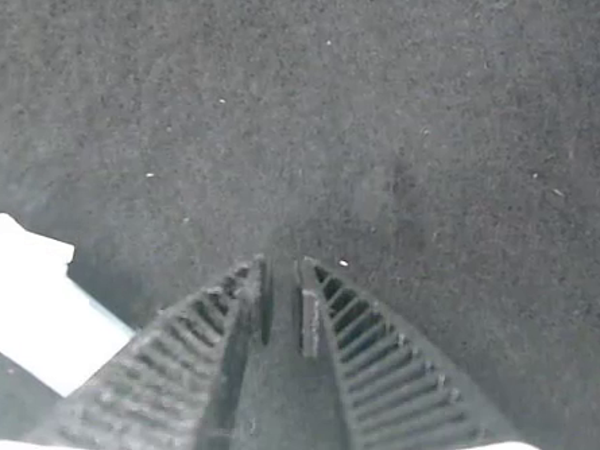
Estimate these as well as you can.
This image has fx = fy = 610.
From the surface at (503, 123) to the surface at (370, 245) it is 5 cm.
The estimated distance from the surface at (335, 136) to the surface at (273, 245) is 3 cm.
From where the picture was taken, the surface at (335, 136) is about 15 cm away.
The surface at (273, 245) has a depth from the camera of 15 cm.
